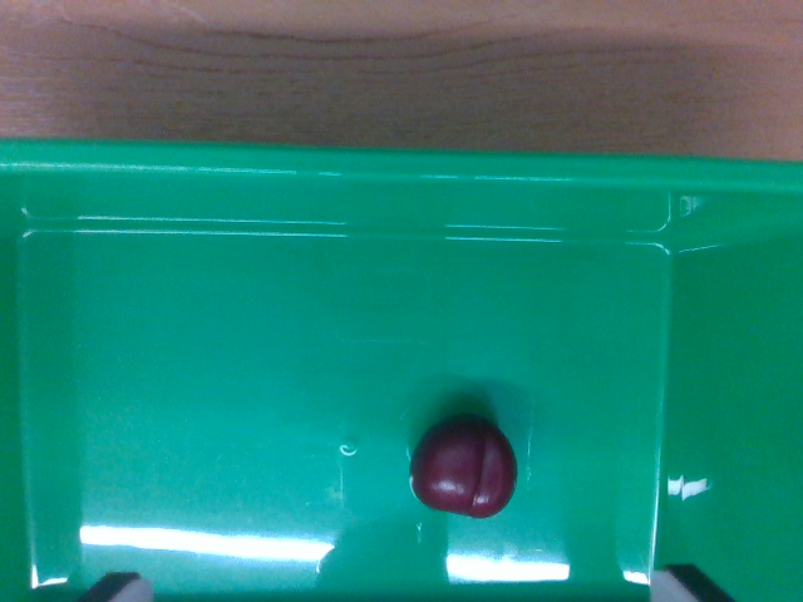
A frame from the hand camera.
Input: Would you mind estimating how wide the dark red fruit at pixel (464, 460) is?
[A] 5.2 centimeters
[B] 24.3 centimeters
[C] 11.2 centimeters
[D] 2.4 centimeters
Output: A
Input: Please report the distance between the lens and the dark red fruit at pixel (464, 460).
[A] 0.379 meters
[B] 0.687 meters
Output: A
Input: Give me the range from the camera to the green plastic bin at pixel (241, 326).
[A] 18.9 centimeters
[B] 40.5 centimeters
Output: B
